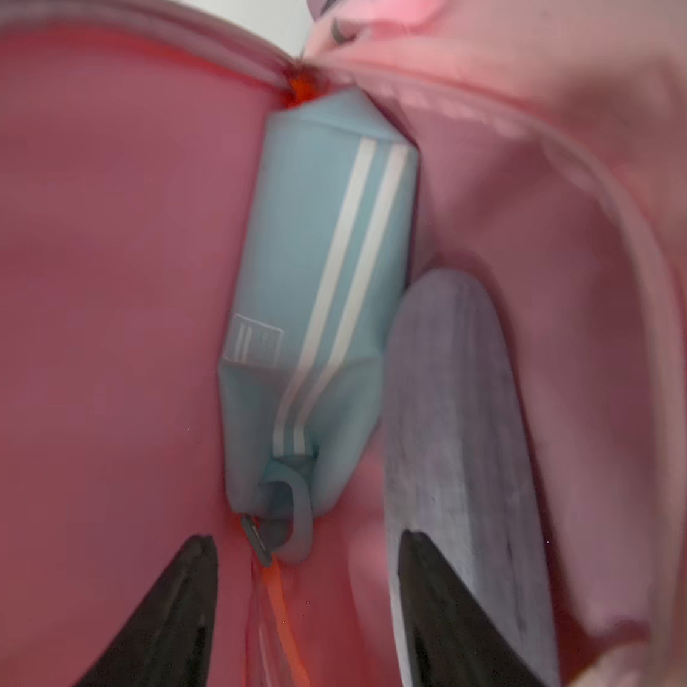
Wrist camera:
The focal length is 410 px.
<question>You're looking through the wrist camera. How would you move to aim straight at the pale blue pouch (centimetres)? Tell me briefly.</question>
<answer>You'd go 1 cm to the right and 3 cm up.</answer>
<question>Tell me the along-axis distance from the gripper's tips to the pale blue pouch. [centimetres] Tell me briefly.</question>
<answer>I'd say 11 cm.</answer>
